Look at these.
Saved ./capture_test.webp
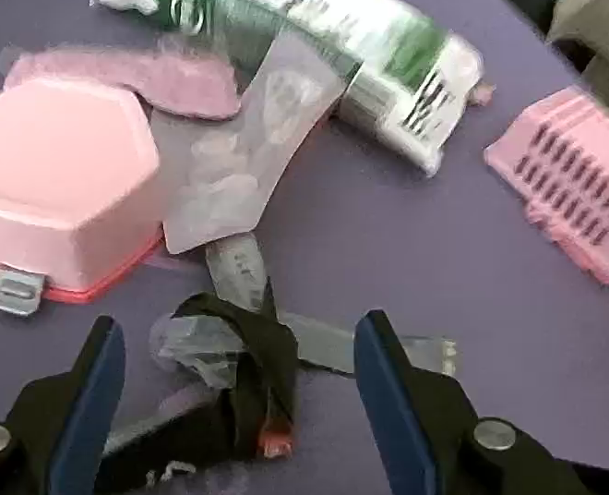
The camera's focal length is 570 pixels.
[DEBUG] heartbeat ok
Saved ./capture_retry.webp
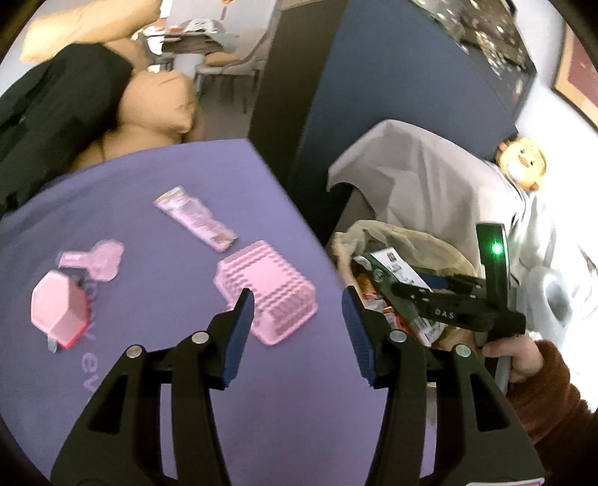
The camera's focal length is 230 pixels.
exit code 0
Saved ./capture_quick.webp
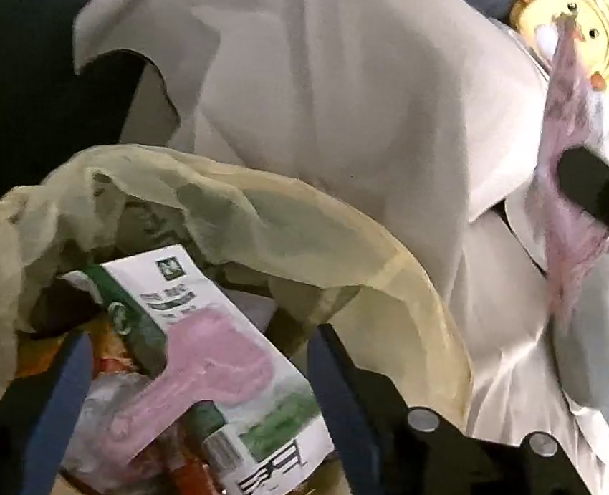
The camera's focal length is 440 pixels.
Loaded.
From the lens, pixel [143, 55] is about 14.4 inches away.
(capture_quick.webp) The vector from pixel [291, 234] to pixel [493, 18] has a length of 30.7 inches.
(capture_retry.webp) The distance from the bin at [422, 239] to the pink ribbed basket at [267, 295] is 11.1 inches.
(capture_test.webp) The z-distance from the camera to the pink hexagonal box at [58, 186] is 5.4 inches.
